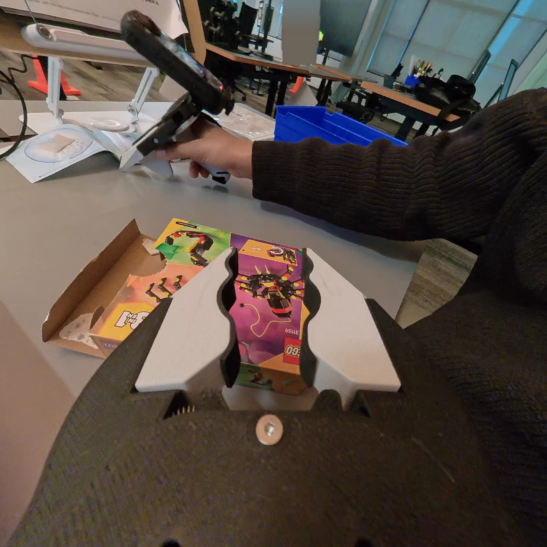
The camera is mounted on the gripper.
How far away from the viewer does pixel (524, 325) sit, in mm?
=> 190 mm
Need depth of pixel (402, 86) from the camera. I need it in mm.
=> 1740 mm
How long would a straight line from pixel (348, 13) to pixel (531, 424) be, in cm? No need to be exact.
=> 658 cm
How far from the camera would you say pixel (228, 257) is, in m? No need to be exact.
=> 0.12 m
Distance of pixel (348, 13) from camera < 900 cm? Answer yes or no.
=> yes
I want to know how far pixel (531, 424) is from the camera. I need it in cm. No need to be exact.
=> 14 cm
